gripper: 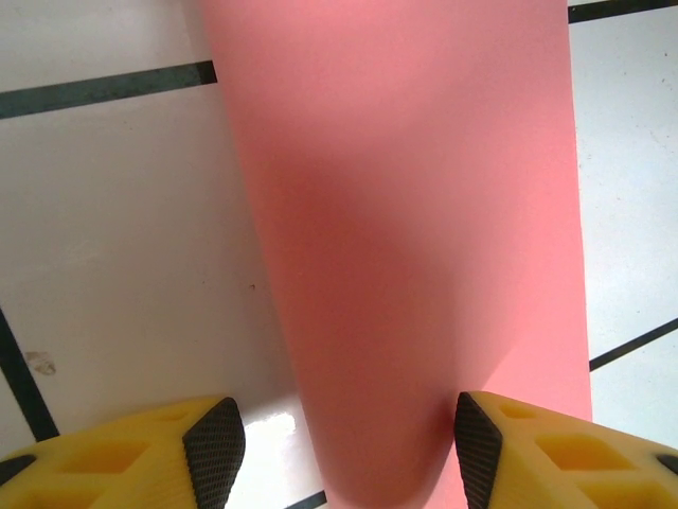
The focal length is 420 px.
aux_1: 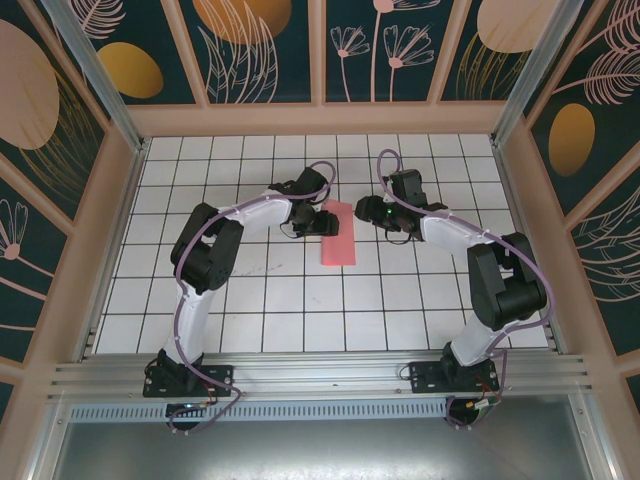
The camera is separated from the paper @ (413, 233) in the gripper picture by 9.6 cm.
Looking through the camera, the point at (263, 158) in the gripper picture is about 8.2 cm away.
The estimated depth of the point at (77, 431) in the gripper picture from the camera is 8.1 cm.
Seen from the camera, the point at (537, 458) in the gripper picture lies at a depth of 6.3 cm.
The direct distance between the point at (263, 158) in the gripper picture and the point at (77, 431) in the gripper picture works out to 6.4 cm.
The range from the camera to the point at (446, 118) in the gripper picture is 9.4 cm.
